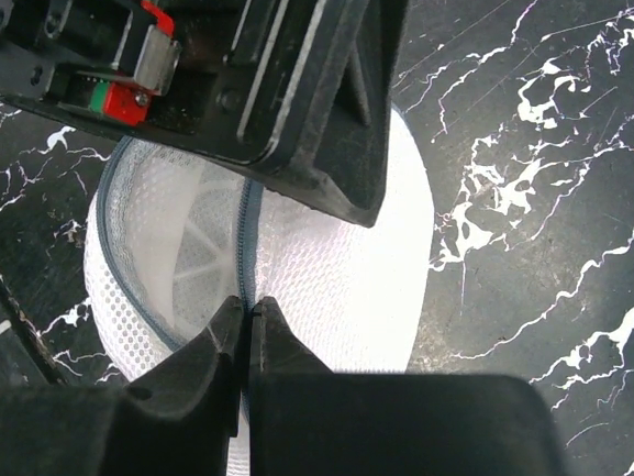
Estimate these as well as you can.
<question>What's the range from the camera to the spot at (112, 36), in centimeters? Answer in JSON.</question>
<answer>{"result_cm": 7}</answer>
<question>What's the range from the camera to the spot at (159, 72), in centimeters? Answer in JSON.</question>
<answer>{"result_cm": 8}</answer>
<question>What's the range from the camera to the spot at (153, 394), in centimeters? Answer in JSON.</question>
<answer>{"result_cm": 7}</answer>
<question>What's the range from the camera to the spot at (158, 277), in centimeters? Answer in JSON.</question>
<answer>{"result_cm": 16}</answer>
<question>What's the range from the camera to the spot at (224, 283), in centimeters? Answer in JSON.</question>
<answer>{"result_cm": 16}</answer>
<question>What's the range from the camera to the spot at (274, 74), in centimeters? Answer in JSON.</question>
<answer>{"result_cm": 7}</answer>
